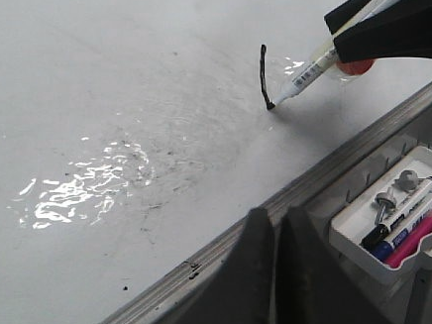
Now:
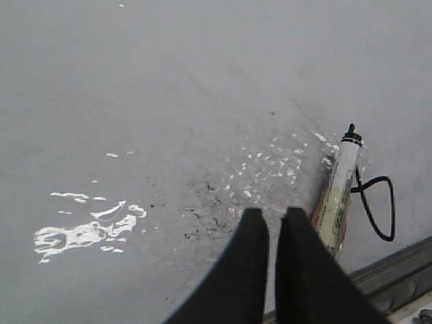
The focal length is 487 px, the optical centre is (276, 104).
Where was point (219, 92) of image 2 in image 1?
[111, 45]
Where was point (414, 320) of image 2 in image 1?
[372, 205]
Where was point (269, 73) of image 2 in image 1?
[161, 13]
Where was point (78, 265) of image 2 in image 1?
[4, 247]
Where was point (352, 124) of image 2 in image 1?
[263, 45]
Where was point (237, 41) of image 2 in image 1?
out of view
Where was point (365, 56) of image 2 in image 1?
out of view
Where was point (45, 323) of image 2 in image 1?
out of view
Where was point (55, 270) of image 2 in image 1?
out of view
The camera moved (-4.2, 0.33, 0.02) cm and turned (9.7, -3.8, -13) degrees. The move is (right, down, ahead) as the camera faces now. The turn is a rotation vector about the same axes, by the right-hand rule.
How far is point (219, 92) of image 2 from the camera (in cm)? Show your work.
Same point in image 1: (111, 45)
Lens distortion: small
Without the rotation = (111, 45) rotated by (-9.7, 3.8, 13) degrees = (155, 97)
Shift in x = 155 - 219 = -64 px
Pixels from centre = 155 - 276 = -121 px
Depth = (focal length * move right - pixels from centre * move ahead) / shift = (487 * (-4.2) - (-121) * 0.02) / (-64) = (-2045.4 - (-2.42)) / (-64) = -2042.98 / (-64) = 31.9 cm
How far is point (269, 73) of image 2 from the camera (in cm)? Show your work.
Same point in image 1: (161, 13)
Lens distortion: small
Without the rotation = (161, 13) rotated by (-9.7, 3.8, 13) degrees = (210, 77)
Shift in x = 210 - 269 = -59 px
Pixels from centre = 210 - 276 = -66 px
Depth = (focal length * move right - pixels from centre * move ahead) / shift = (487 * (-4.2) - (-66) * 0.02) / (-59) = (-2045.4 - (-1.32)) / (-59) = -2044.08 / (-59) = 34.6 cm
